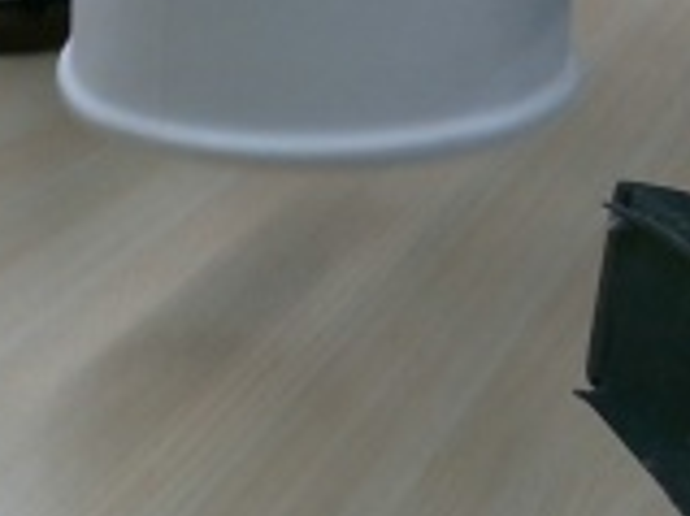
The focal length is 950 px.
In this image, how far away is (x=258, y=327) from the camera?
0.700ft

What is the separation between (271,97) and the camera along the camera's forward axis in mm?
128

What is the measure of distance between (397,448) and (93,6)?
0.109 m

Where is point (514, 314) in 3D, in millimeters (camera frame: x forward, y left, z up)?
(233, -38, -13)

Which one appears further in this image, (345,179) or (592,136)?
(592,136)

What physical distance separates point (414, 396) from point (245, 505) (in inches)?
1.82

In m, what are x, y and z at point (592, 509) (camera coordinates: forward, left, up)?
(0.198, -0.046, -0.048)

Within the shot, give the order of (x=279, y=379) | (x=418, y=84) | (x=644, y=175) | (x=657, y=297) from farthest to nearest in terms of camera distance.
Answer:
(x=644, y=175) > (x=279, y=379) > (x=418, y=84) > (x=657, y=297)

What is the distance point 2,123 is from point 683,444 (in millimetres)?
204

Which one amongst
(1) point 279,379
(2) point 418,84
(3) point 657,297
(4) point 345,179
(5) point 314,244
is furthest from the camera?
(4) point 345,179

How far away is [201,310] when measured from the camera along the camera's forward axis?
213 millimetres

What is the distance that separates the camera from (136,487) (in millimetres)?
178

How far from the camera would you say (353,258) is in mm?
236

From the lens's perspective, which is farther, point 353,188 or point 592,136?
point 592,136

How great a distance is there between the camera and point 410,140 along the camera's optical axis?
13.2 centimetres

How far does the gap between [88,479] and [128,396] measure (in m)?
0.021

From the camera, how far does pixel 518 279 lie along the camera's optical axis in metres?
0.242

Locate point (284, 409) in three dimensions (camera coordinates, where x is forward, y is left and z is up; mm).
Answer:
(199, 13, -31)

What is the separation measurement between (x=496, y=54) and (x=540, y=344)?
106 mm

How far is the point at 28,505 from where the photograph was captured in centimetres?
17.0

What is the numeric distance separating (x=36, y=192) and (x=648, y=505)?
0.151 m

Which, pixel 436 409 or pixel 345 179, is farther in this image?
pixel 345 179

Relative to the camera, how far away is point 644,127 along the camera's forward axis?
0.992 ft
